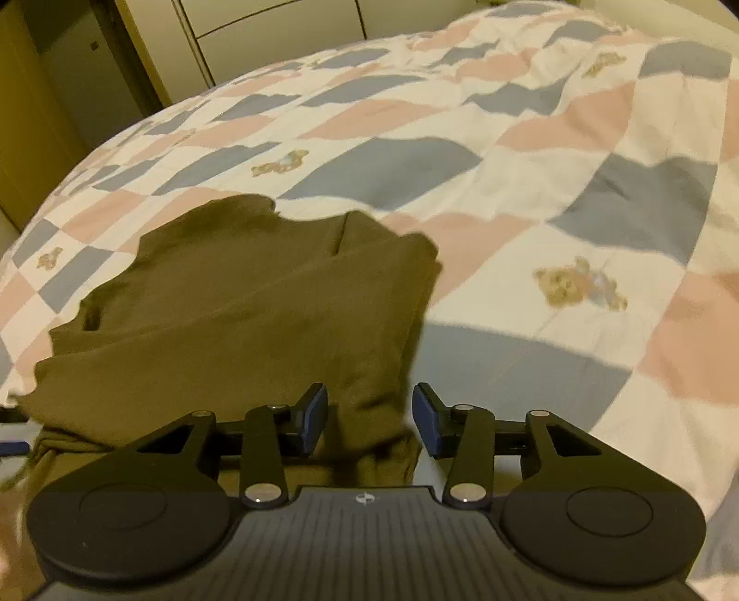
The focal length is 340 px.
Distance, point (475, 304) to the olive-green garment located at (249, 315)? 147 mm.
Can you tell if the checked quilt located at (530, 175) is closer to the camera than point (406, 346)? No.
